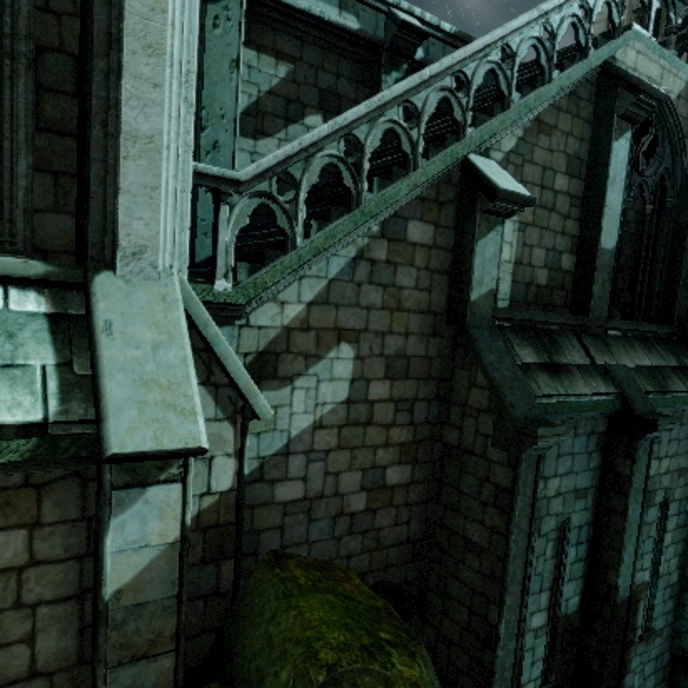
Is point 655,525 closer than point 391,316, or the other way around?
point 391,316

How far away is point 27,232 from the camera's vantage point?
14.9ft

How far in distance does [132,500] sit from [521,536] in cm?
547

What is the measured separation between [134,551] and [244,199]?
3936mm

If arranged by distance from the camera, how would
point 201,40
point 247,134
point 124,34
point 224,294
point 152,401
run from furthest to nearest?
point 247,134 > point 201,40 > point 224,294 > point 124,34 > point 152,401

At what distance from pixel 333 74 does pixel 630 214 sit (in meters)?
10.2

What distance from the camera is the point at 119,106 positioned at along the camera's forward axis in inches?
185

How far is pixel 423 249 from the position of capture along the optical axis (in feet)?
26.1

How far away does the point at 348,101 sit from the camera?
392 inches

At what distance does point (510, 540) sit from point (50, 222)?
6635 millimetres

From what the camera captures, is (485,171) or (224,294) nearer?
(224,294)

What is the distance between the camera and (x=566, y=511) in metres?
8.94

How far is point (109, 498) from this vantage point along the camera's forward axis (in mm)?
4168

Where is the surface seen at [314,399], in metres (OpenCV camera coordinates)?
(-0.39, 0.77, 7.17)

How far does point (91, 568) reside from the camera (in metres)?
4.48

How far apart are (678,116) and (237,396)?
10831 mm

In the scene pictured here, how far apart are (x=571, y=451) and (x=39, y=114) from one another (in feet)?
27.9

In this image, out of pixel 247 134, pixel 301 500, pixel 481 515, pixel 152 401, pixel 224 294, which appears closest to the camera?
pixel 152 401

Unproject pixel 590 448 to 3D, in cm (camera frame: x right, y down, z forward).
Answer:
(428, 182, 912)

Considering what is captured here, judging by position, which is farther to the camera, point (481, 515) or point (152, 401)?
point (481, 515)

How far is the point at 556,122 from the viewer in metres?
9.34

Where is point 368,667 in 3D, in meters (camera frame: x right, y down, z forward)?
(0.20, 2.68, 4.27)

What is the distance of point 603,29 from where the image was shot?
17.5 meters
